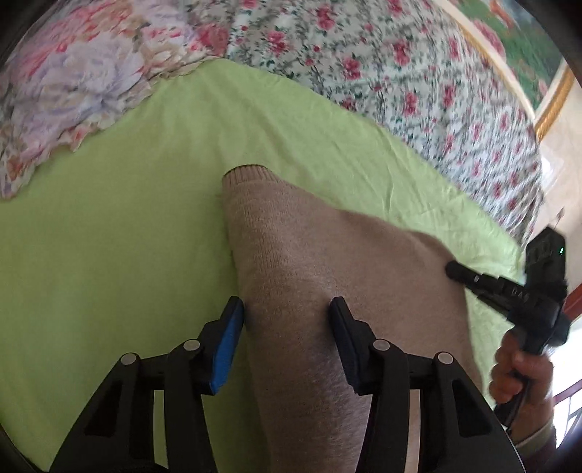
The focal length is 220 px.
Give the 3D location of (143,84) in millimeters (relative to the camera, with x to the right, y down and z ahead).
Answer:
(-220, -247, 223)

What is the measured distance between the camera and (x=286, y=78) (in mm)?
339

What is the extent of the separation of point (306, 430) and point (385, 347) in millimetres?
54

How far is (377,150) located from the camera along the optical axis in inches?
14.10

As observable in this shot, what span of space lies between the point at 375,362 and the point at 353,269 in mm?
98

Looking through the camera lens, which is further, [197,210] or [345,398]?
[197,210]

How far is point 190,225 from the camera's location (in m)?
0.170

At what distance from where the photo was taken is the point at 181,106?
0.773 ft

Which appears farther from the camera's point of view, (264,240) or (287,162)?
(287,162)

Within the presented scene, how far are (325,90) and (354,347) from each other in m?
0.440

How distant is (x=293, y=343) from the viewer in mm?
99

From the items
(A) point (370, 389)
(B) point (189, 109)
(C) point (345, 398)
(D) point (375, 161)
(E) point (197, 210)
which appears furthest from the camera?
(D) point (375, 161)

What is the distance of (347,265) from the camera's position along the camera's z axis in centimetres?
16.4

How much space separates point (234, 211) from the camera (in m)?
0.163

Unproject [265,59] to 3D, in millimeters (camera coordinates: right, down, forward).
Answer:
(-43, -353, 317)

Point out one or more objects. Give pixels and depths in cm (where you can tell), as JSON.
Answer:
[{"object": "pillow", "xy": [73, 91]}, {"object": "tan knitted small garment", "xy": [327, 262], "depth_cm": 15.5}, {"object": "light green bed sheet", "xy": [109, 255], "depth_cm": 12.7}, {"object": "floral quilt", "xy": [400, 73], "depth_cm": 29.0}]

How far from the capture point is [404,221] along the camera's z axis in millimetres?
321

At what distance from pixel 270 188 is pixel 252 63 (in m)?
0.347
